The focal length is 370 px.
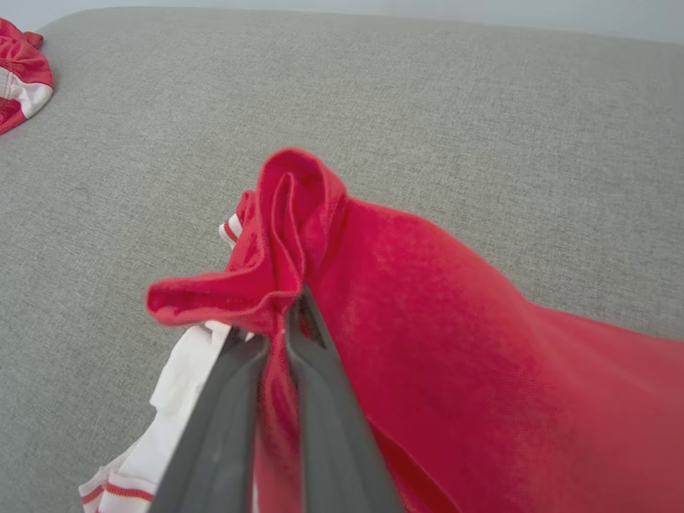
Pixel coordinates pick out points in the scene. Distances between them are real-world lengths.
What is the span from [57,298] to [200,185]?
113 mm

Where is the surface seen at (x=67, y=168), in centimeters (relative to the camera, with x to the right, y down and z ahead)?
(-20.6, -6.8, 25.9)

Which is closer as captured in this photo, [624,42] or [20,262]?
[20,262]

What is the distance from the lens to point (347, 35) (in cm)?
31.6

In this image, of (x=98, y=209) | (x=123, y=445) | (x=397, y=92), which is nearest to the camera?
(x=123, y=445)

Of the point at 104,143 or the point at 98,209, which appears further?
the point at 104,143

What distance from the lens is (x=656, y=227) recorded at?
0.193 meters

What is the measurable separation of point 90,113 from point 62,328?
19.3 cm

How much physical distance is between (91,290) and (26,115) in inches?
8.46

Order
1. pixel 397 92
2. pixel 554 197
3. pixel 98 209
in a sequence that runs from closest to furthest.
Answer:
1. pixel 554 197
2. pixel 98 209
3. pixel 397 92

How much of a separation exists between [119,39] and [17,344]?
320 millimetres

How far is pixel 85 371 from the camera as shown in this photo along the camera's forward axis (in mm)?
183

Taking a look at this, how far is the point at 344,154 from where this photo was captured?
236 mm

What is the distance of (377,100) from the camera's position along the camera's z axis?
262 millimetres

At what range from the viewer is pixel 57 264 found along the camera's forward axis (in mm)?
218

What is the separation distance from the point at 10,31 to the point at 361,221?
46.9cm

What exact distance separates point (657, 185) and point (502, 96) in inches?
3.91

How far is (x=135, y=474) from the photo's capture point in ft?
0.476

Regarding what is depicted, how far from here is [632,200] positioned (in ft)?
0.664

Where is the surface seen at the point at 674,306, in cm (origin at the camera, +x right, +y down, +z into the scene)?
(14.0, 2.2, 17.2)

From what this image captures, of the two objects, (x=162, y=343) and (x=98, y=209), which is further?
(x=98, y=209)

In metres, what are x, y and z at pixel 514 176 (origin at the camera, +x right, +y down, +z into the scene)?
(0.091, -0.042, 0.217)

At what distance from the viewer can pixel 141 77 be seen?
1.018 feet
